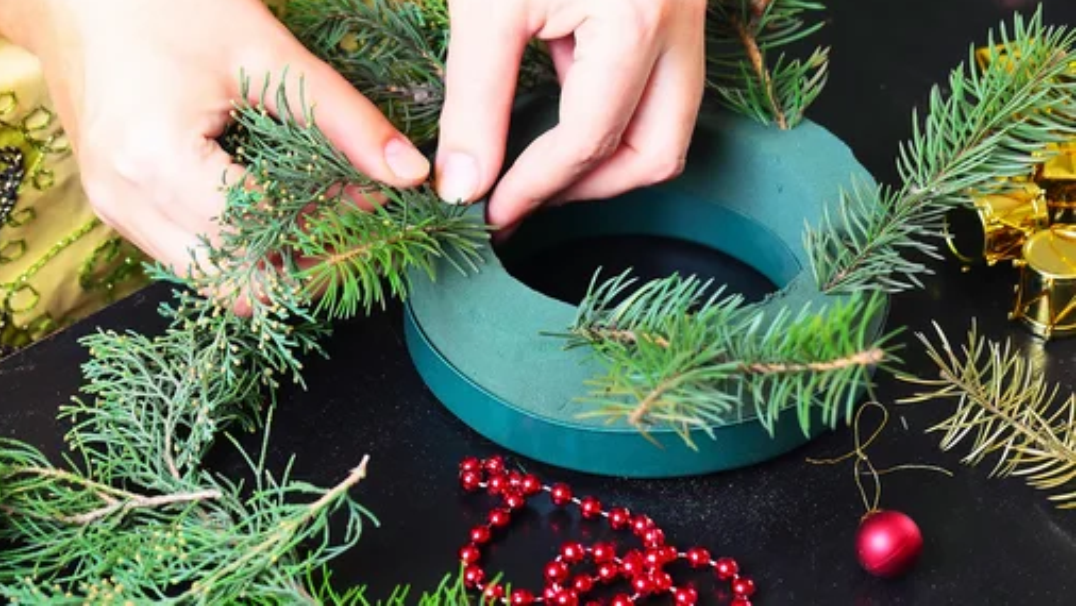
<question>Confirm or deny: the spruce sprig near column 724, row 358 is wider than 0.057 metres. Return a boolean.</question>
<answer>false</answer>
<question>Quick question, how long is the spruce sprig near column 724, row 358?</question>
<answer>Maybe 0.102 metres.</answer>
